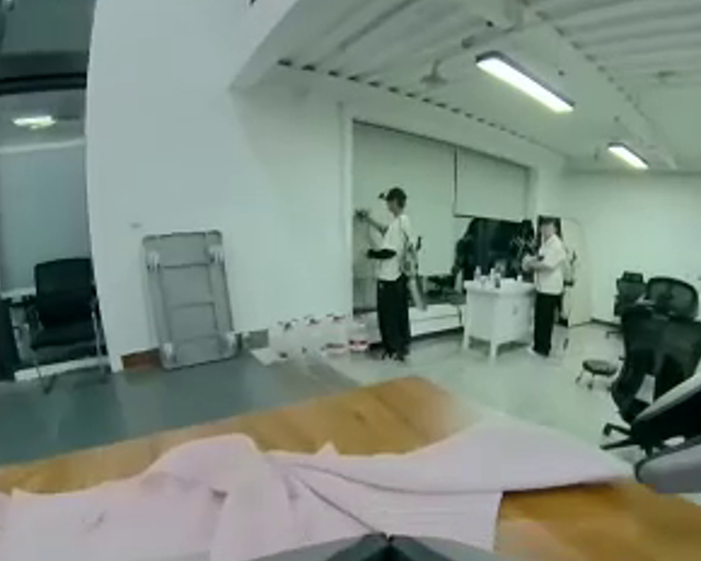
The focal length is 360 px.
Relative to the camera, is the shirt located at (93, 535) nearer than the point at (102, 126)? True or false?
True

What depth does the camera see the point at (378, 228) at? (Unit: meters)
Approximately 3.95 m

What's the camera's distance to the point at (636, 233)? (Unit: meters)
Approximately 4.83 m

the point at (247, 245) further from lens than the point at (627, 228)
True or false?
False

